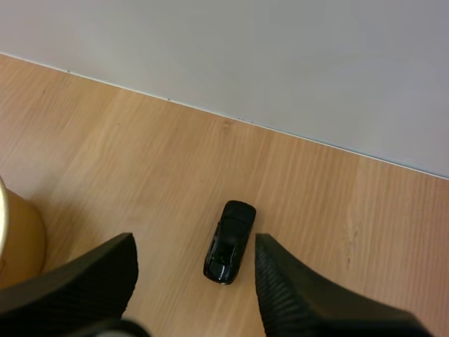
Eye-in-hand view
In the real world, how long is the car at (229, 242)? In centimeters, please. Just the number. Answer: 6.6
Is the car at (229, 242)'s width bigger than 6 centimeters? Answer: No
